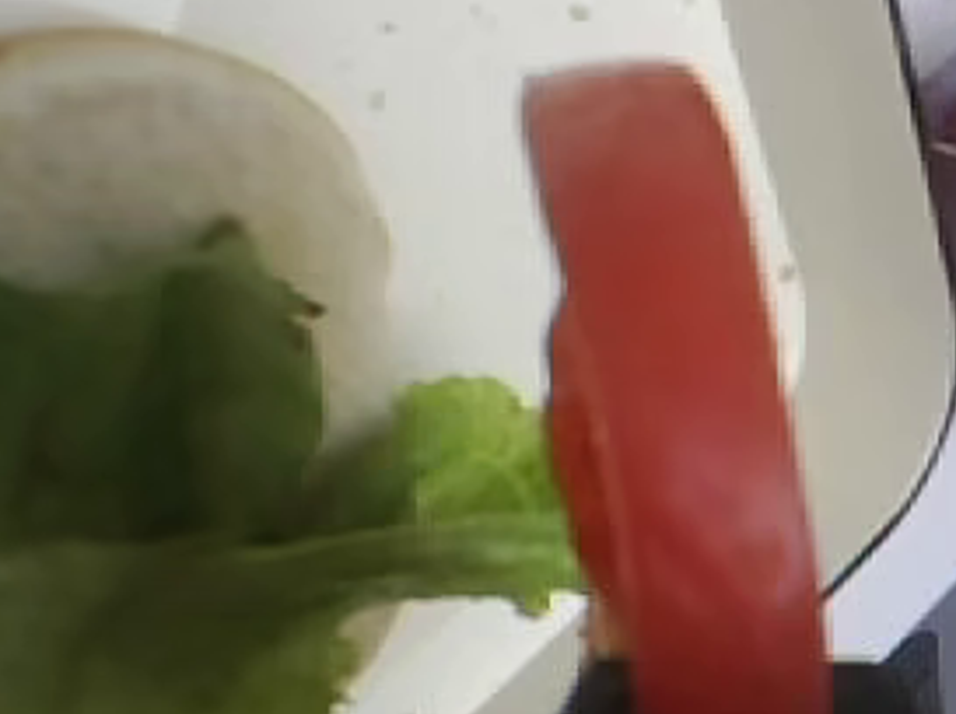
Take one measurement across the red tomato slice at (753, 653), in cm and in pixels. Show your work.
Real span ≈ 1.1 cm
Opposite edges: (631, 669), (826, 645)
Span in pixels = √((826 - 631)² + (669 - 645)²) = 196 px
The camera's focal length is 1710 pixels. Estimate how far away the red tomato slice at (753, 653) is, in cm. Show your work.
Distance from the camera = focal length × real span / span in pixels = 1710 × 1.1 / 196 = 9.6 cm
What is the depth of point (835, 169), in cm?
25.0
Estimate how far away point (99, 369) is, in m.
0.166
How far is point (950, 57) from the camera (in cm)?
23.7
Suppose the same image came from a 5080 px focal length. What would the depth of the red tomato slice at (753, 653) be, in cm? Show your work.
Distance from the camera = focal length × real span / span in pixels = 5080 × 1.1 / 196 = 28.5 cm
